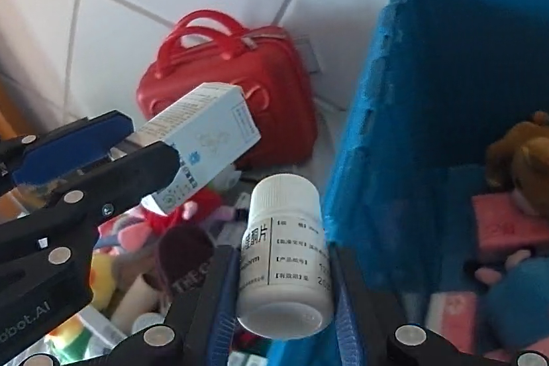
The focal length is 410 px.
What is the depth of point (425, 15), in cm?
48.7
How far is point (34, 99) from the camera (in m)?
1.038
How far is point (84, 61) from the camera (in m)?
0.902
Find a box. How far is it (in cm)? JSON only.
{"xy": [210, 126], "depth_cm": 17.4}
